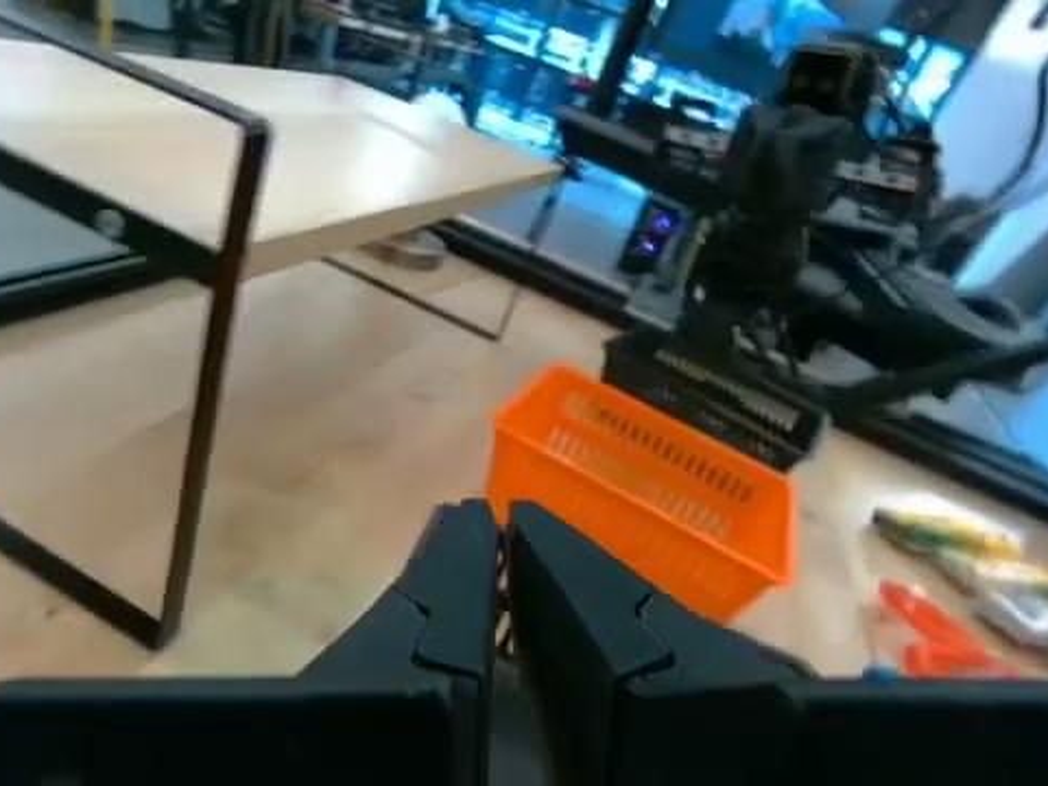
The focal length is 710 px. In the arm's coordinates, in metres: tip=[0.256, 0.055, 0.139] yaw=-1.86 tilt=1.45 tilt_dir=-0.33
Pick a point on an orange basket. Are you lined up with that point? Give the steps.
Orange basket: at (651, 525)
Spot straight below the gripper: below the picture
Gap right in the picture ≈ 0.127 m
Gap up in the picture ≈ 0.173 m
Picture right, in the arm's axes = (cos(yaw), sin(yaw)) = (cos(-1.86), sin(-1.86)) = (-0.285, -0.958)
Picture up, in the arm's axes = (-sin(yaw), cos(yaw)) = (0.958, -0.285)
Move = gap right * picture right + gap up * picture up = 0.127 * (-0.285, -0.958) + 0.173 * (0.958, -0.285) = (0.130, -0.171) m
New position = tip + move = (0.256, 0.055) + (0.130, -0.171) = (0.386, -0.116) m
Distance to move = sqrt(0.130^2 + (-0.171)^2) = 0.215 m
Lined up (within 0.02 m)? 0.215 >= 0.02, so no
